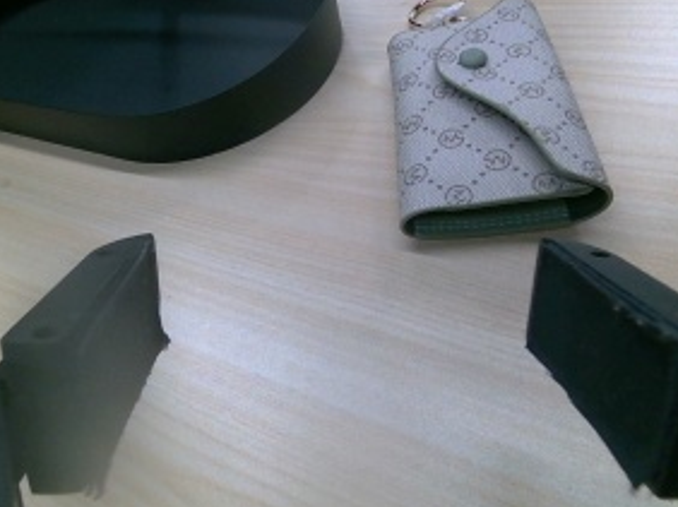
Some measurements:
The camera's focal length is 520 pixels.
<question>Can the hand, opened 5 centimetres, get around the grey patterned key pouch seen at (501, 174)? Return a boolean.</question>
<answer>false</answer>
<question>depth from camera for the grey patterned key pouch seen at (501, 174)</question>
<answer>17.0 centimetres</answer>
